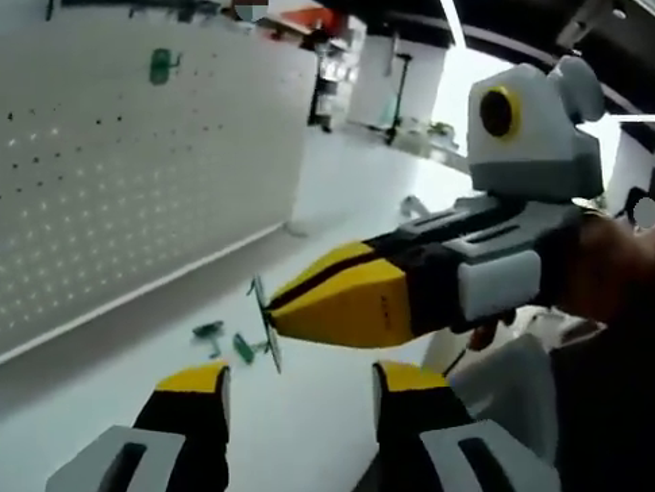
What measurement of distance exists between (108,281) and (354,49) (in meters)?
5.377

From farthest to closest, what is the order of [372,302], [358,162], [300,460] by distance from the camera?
[358,162]
[300,460]
[372,302]

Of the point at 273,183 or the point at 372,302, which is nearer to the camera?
the point at 372,302

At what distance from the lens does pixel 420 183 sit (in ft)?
3.965

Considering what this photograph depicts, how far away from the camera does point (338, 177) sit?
1.010m

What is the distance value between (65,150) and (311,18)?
15.285ft

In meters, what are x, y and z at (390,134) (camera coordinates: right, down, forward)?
(0.522, -0.876, 2.134)

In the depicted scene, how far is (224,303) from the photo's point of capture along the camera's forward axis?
396 mm

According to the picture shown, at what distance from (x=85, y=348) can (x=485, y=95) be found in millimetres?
453

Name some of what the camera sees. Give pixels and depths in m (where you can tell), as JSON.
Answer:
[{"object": "white pegboard mounting plate", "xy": [91, 170], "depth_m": 0.226}, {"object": "table", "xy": [307, 191], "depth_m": 0.841}, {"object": "hook", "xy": [262, 316]}]

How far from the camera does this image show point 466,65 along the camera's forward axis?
4.071 m

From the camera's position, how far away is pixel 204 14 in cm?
204.2

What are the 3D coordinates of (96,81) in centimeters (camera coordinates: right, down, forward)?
(-23.0, -16.5, 18.3)

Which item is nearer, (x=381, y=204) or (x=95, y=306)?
(x=95, y=306)

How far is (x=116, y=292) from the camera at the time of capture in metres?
0.320

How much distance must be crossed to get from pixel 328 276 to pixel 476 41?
5932 mm

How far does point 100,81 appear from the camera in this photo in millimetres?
187

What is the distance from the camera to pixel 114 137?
234 mm
